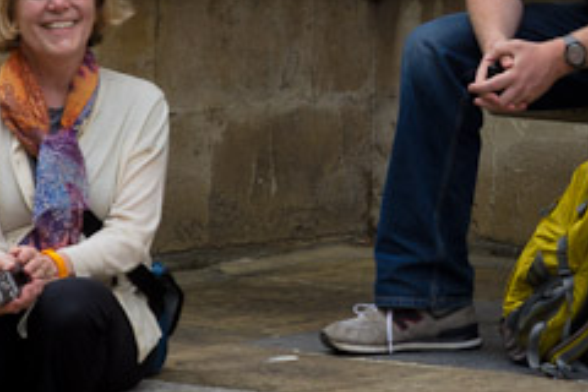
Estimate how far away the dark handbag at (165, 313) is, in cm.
1231.2
